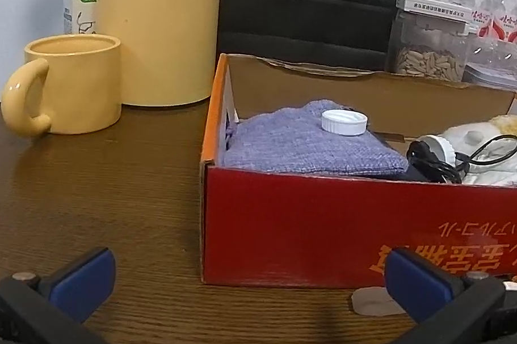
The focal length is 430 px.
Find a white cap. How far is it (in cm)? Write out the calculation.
Position in the image: (337, 122)
Edge pixels: (321, 120), (366, 124)
Span in pixels = √((366 − 321)² + (124 − 120)²) = 45 px
True span ≈ 3.0 cm
Distance = focal length × true span / span in pixels = 430 × 3.0 / 45 = 28.7 cm
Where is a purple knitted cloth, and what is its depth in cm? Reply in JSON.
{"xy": [286, 142], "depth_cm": 25.0}
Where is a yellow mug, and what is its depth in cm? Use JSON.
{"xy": [66, 88], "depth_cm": 34.6}
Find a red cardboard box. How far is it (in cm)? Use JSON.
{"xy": [270, 229], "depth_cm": 19.4}
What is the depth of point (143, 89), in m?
0.429
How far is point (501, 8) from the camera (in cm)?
58.6
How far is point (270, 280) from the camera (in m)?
0.210
